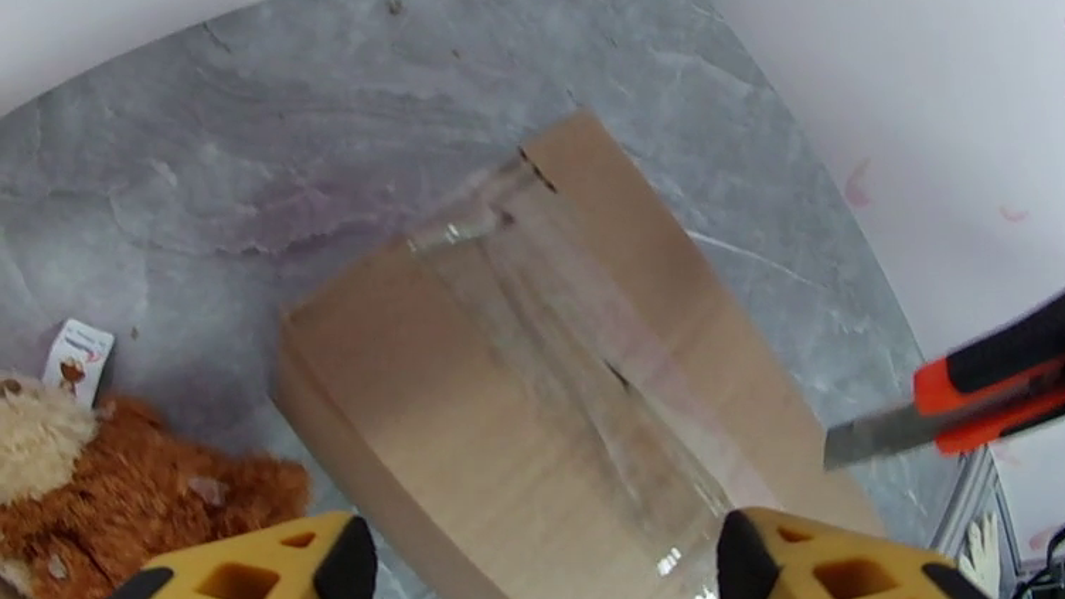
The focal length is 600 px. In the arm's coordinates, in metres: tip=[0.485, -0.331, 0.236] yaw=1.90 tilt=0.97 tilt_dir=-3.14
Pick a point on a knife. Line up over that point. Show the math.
Knife: pixel (997, 383)
Spot straight below the gripper: (457, 521)
Offset right in the picture ≈ 0.098 m
Offset up in the picture ≈ 0.021 m
Picture right, in the arm's axes = (cos(yaw), sin(yaw)) = (cos(1.90), sin(1.90)) = (-0.323, 0.946)
Picture up, in the arm's axes = (-sin(yaw), cos(yaw)) = (-0.946, -0.323)
Move = offset right × picture right + offset up × picture up = 0.098 × (-0.323, 0.946) + 0.021 × (-0.946, -0.323) = (-0.052, 0.086) m
New position = tip + move = (0.485, -0.331) + (-0.052, 0.086) = (0.433, -0.245) m
Length of the move = √((-0.052)² + 0.086²) = 0.100 m
Lined up already (within 0.02 m)? 0.100 ≥ 0.02, so no
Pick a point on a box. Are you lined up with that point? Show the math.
Box: pixel (567, 371)
Spot straight below the gripper: (457, 521)
Offset right in the picture ≈ 0.030 m
Offset up in the picture ≈ 0.042 m
Picture right, in the arm's axes = (cos(yaw), sin(yaw)) = (cos(1.90), sin(1.90)) = (-0.323, 0.946)
Picture up, in the arm's axes = (-sin(yaw), cos(yaw)) = (-0.946, -0.323)
Move = offset right × picture right + offset up × picture up = 0.030 × (-0.323, 0.946) + 0.042 × (-0.946, -0.323) = (-0.049, 0.015) m
New position = tip + move = (0.485, -0.331) + (-0.049, 0.015) = (0.436, -0.316) m
Length of the move = √((-0.049)² + 0.015²) = 0.051 m
Lined up (within 0.02 m)? 0.051 ≥ 0.02, so no
